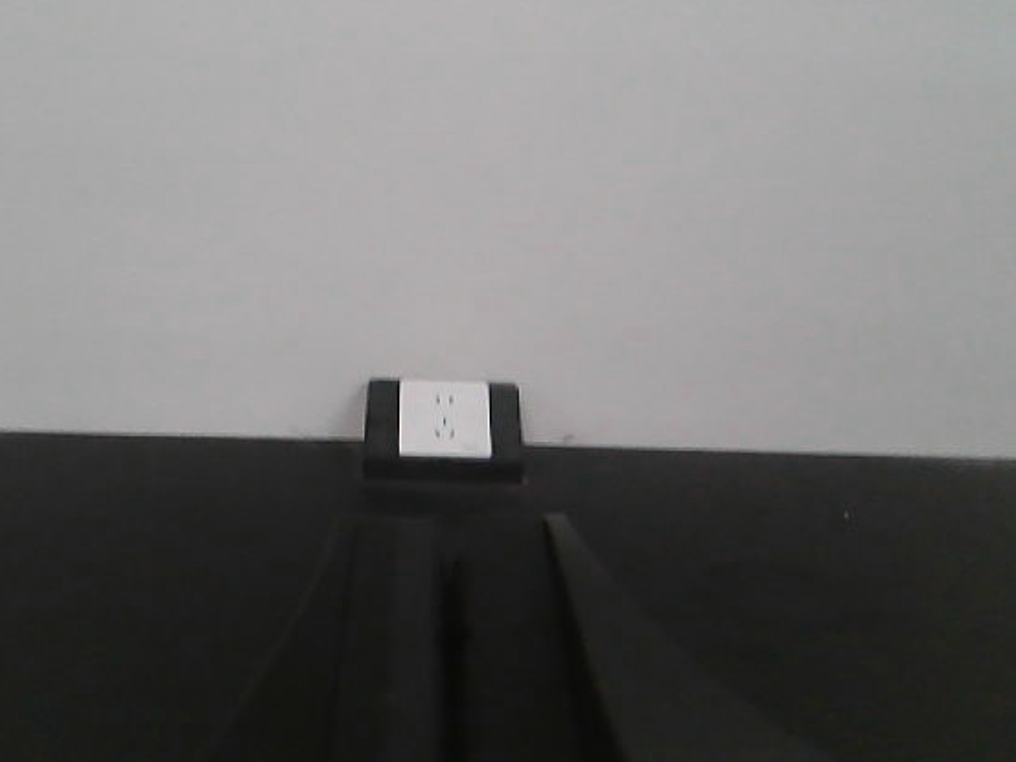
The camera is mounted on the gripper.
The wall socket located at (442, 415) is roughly 8.4 cm across.
